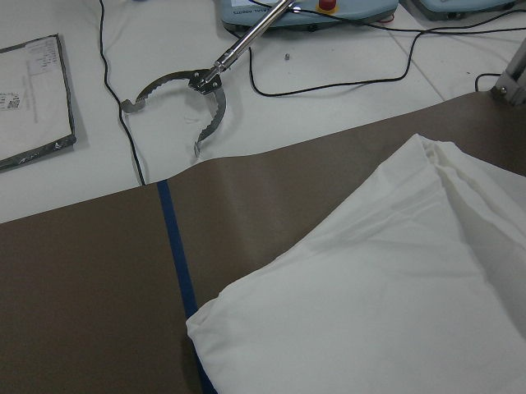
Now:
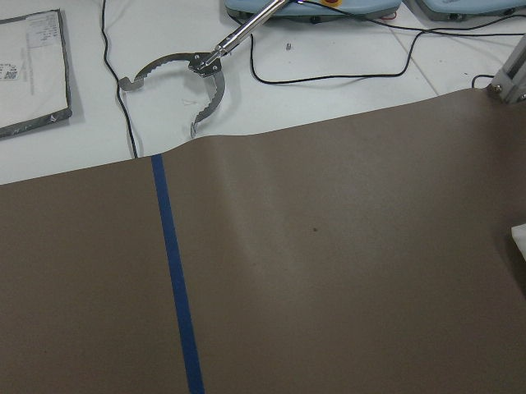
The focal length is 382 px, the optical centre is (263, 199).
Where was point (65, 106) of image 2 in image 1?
[69, 132]
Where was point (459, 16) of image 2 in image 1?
[458, 14]
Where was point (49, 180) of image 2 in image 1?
[58, 213]
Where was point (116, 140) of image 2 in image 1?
[121, 164]
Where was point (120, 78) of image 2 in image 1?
[121, 100]
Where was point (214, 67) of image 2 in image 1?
[215, 84]
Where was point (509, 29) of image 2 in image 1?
[509, 24]
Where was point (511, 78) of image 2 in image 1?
[516, 80]
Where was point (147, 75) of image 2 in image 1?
[148, 95]
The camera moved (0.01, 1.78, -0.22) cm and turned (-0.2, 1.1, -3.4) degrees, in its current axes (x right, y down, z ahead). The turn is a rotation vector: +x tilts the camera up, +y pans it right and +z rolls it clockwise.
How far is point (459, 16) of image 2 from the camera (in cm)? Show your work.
Match in image 1: (458, 14)
Lens distortion: small
With the camera's turn undone = (458, 14) rotated by (0.2, -1.1, 3.4) degrees = (460, 26)
Shift in y = 26 - 16 = 10 px
Pixels from centre = 26 - 199 = -173 px
Depth = (focal length · move down - pixels from centre · move ahead) / shift = (382 · 1.78 - (-173) · (-0.22)) / 10 = (679.96 - 38.06) / 10 = 641.9 / 10 = 64.2 cm
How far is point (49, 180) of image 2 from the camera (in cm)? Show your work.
Match in image 1: (58, 213)
Lens distortion: small
With the camera's turn undone = (58, 213) rotated by (0.2, -1.1, 3.4) degrees = (48, 199)
Shift in y = 199 - 180 = 19 px
Pixels from centre = 199 - 199 = 0 px
Depth = (focal length · move down - pixels from centre · move ahead) / shift = (382 · 1.78 - 0 · (-0.22)) / 19 = (679.96 - 0) / 19 = 679.96 / 19 = 35.8 cm
